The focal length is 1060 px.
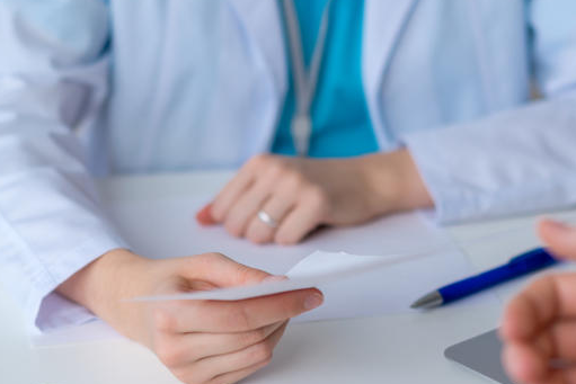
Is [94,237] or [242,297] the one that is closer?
[242,297]

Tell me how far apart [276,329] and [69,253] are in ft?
0.67

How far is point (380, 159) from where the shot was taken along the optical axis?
0.95 meters

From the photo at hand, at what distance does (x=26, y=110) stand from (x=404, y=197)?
1.17ft

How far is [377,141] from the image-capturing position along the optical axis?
1.20 meters

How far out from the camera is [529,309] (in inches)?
19.2

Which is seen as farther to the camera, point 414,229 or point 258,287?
point 414,229

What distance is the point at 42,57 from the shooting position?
40.5 inches

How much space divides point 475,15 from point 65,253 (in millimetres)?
579

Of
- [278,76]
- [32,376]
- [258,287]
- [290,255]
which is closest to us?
[258,287]

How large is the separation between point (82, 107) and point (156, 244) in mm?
295

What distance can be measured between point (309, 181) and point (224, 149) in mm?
307

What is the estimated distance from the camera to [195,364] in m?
0.67

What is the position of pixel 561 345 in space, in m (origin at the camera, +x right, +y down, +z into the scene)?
(0.13, 0.08, 0.51)

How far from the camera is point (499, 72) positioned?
1.20m

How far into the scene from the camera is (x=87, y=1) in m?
1.08

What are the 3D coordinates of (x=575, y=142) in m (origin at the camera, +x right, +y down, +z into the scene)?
(0.27, -0.05, 0.97)

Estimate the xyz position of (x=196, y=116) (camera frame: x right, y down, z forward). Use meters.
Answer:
(-0.10, -0.08, 1.16)

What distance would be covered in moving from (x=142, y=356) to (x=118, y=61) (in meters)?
0.48

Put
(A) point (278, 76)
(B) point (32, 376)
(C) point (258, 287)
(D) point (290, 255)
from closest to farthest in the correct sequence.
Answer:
(C) point (258, 287)
(B) point (32, 376)
(D) point (290, 255)
(A) point (278, 76)

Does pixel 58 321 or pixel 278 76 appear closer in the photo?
pixel 58 321

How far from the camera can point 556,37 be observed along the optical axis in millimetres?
1143

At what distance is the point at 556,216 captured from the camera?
3.05ft
